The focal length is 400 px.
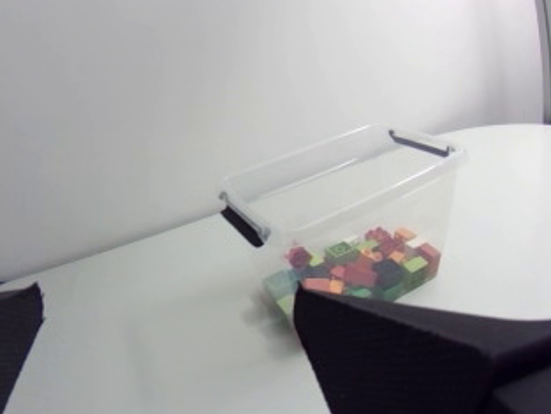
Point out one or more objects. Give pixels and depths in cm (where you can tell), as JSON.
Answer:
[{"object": "duplo bricks", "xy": [359, 266], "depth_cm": 43.4}, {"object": "dark clips", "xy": [240, 224], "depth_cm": 42.9}, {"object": "clear container", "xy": [324, 171]}]

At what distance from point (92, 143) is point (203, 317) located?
397mm

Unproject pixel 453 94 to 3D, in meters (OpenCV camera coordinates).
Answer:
(0.521, -0.302, 1.027)

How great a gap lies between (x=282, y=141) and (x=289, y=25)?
247mm

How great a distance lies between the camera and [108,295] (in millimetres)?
610

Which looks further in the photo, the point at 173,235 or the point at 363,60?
the point at 363,60

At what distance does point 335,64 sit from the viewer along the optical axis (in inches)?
33.17

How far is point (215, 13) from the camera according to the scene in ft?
2.291

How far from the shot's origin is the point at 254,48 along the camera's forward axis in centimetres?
75.5

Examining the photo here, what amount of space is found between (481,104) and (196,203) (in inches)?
35.95

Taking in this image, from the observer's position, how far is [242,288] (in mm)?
585

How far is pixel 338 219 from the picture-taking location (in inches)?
14.63

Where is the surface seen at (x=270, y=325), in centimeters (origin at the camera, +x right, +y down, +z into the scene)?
(-0.2, 15.2, 50.4)

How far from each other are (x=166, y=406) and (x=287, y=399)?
0.136 m

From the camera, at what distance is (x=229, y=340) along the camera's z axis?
487 mm

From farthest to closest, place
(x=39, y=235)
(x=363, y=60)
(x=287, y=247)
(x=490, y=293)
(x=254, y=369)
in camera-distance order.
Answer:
1. (x=363, y=60)
2. (x=39, y=235)
3. (x=490, y=293)
4. (x=254, y=369)
5. (x=287, y=247)

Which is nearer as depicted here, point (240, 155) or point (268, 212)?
point (268, 212)

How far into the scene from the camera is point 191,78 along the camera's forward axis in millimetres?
723
